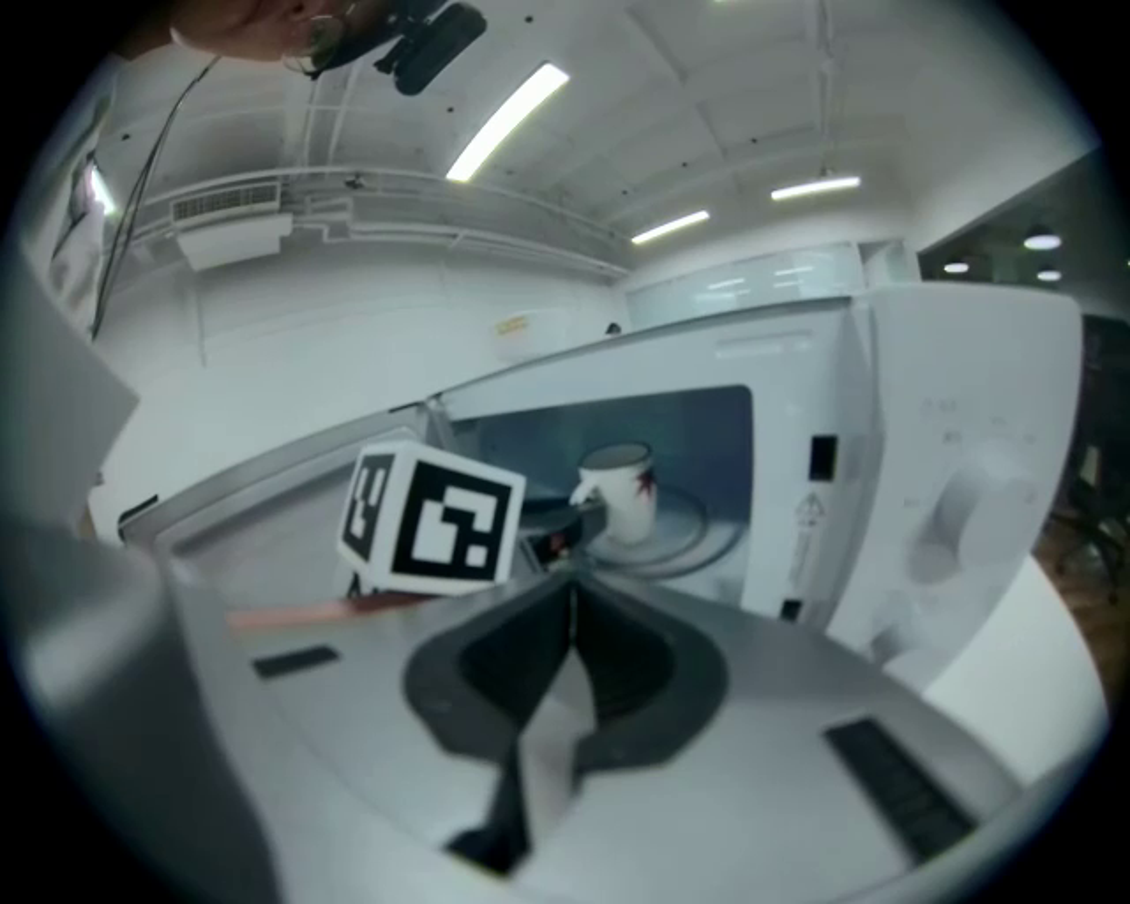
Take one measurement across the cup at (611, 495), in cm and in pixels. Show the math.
Actual size ~ 8.3 cm
Endpoints: (571, 495), (655, 495)
Size in the image = 655 - 571 = 84 px
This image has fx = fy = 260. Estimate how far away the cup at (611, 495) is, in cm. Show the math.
Distance = focal length * actual size / size in the image = 260 * 8.3 / 84 = 25.7 cm
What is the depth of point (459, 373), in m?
2.939
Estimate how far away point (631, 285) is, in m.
5.019
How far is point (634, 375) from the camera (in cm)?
13.7
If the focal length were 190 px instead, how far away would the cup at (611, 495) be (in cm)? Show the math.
Distance = focal length * actual size / size in the image = 190 * 8.3 / 84 = 18.8 cm
